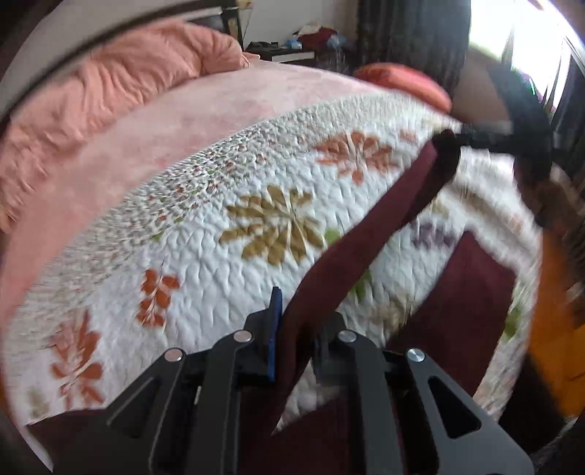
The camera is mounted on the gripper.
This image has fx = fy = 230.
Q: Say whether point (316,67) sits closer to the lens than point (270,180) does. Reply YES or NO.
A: NO
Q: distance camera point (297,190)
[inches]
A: ~13.6 in
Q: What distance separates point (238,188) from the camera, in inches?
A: ~13.7 in
